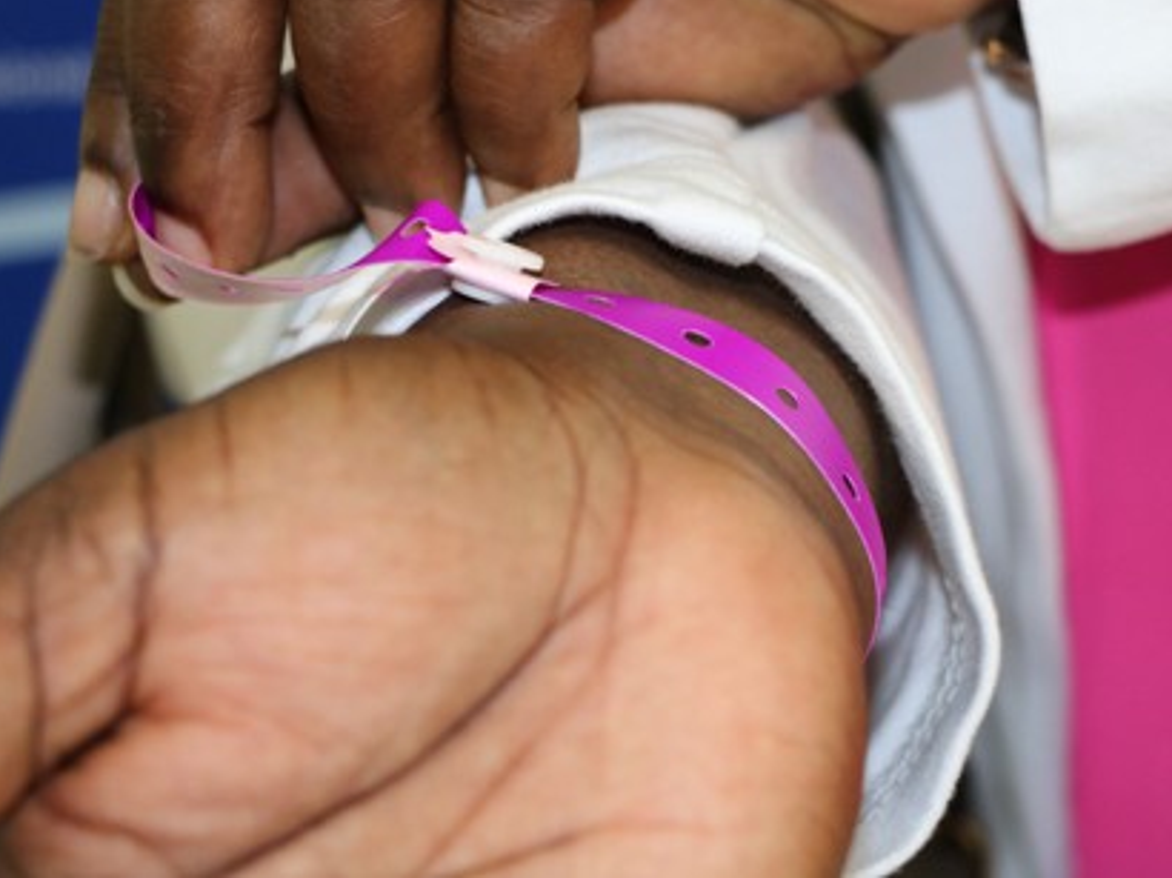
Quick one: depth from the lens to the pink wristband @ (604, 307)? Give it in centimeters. Approximately 36.5 cm.
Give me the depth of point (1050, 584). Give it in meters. It's 0.472 m away.
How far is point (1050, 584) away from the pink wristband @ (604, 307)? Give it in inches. The distance is about 5.2 in.
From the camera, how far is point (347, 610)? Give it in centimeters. Depth: 31.2 cm.
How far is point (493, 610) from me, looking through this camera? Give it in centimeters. Looks like 31.7 cm.
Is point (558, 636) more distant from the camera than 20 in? Nope
